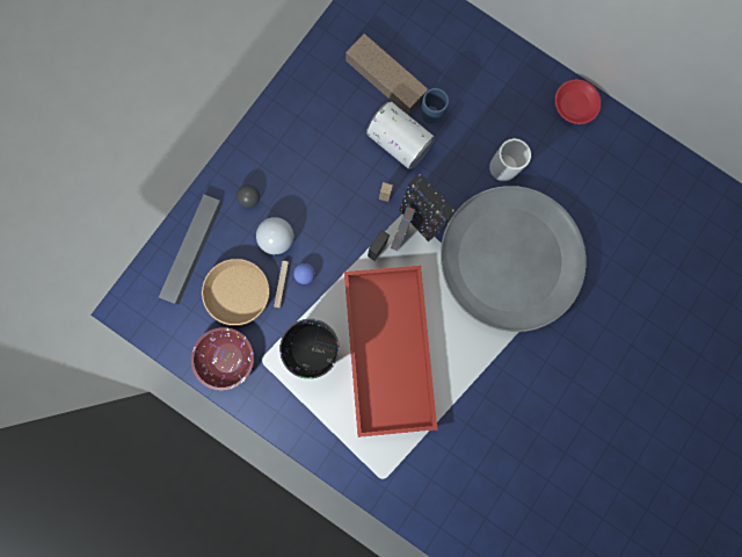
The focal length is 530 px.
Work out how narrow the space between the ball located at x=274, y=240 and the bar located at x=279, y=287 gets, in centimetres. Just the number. 1.5
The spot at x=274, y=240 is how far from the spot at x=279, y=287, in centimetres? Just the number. 9.1
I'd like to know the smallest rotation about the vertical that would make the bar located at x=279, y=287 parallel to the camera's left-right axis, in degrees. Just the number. 81
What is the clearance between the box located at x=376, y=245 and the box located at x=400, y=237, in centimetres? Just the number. 0.9
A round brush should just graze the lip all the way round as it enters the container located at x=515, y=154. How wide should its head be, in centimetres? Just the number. 5.1
